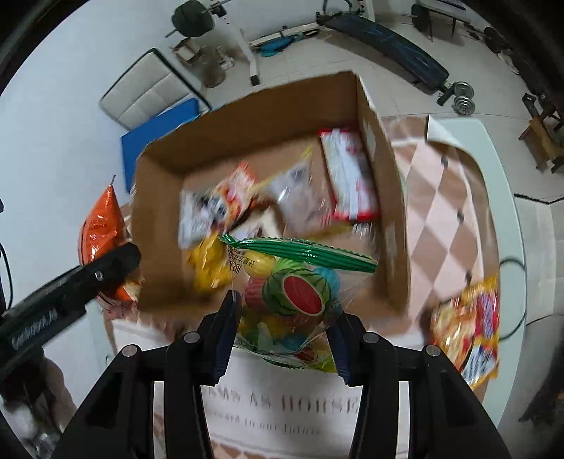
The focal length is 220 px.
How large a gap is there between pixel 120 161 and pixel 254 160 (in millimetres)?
832

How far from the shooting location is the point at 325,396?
0.250 meters

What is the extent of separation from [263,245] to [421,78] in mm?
1384

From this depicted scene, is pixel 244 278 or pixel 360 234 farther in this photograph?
pixel 360 234

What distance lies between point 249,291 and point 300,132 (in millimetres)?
245

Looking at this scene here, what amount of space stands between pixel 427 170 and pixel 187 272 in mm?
393

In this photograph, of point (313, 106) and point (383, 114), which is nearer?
point (313, 106)

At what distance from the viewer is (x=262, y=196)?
10.40 inches

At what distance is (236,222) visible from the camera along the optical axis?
10.76 inches

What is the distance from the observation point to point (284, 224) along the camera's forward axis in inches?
10.10

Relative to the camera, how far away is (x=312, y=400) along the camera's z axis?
0.254 meters

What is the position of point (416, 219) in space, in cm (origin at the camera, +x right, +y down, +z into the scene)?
(17.3, -2.5, 24.5)

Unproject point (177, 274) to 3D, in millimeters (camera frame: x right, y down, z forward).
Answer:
(-165, 57, 316)

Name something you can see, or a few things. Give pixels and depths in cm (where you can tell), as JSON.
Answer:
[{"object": "orange packet", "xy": [100, 226], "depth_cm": 10.6}, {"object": "box", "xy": [349, 173], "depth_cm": 24.7}, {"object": "yellow-red noodle packet", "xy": [469, 328]}]

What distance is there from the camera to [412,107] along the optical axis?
0.884 metres

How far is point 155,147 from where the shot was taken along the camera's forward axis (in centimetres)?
25.7

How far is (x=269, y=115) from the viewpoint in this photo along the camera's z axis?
237 mm

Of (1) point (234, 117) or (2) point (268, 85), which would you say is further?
(2) point (268, 85)
